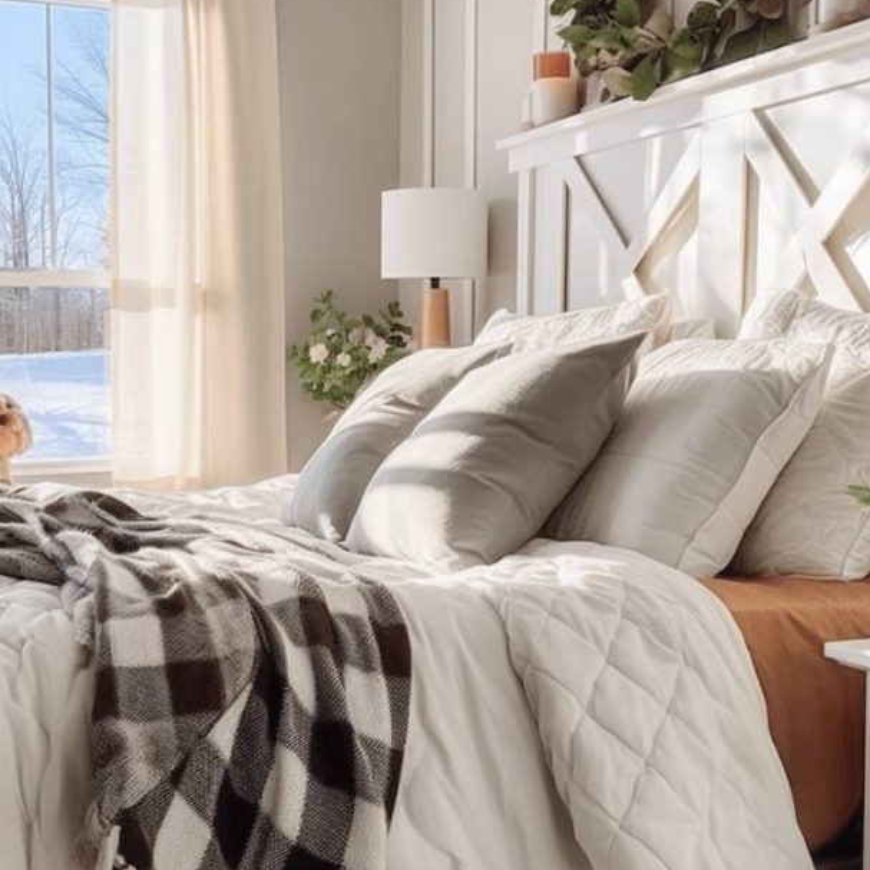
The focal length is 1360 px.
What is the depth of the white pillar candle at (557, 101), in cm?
358.8
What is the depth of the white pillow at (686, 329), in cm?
275.8
